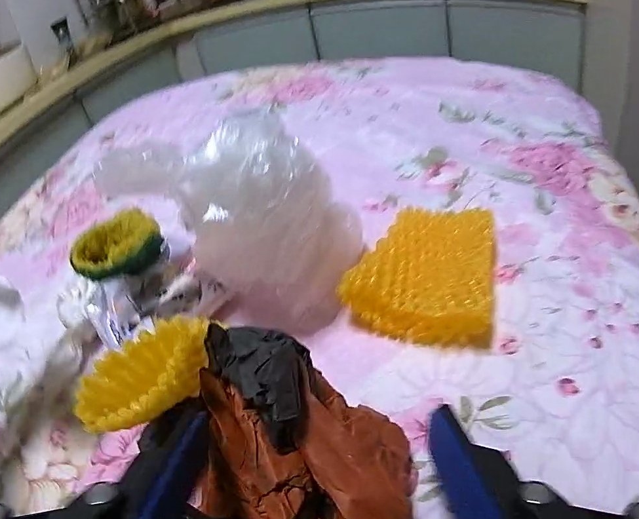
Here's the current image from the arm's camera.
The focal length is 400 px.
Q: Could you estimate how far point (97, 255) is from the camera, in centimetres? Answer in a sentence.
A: The camera sees point (97, 255) at a depth of 18.4 cm.
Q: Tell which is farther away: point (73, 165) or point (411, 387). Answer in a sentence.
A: Depth comparison of point (73, 165) and point (411, 387): the farther is point (73, 165).
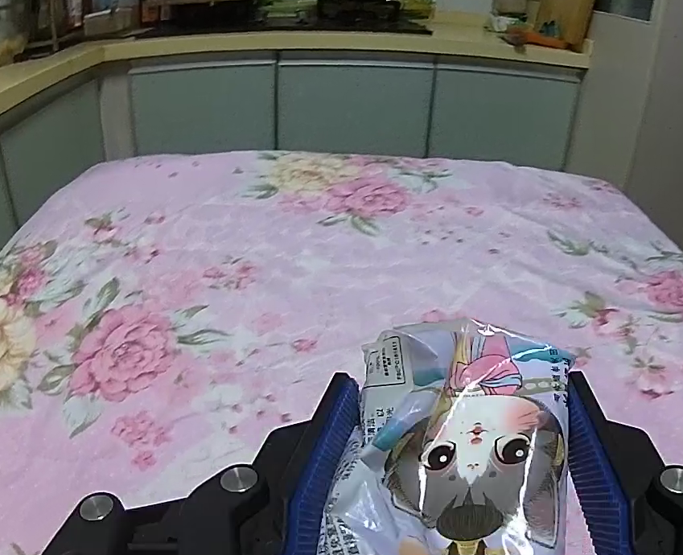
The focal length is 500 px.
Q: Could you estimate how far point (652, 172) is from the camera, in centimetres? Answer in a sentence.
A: The camera sees point (652, 172) at a depth of 91.0 cm.
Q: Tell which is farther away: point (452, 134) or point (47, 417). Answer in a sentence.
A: Depth comparison of point (452, 134) and point (47, 417): the farther is point (452, 134).
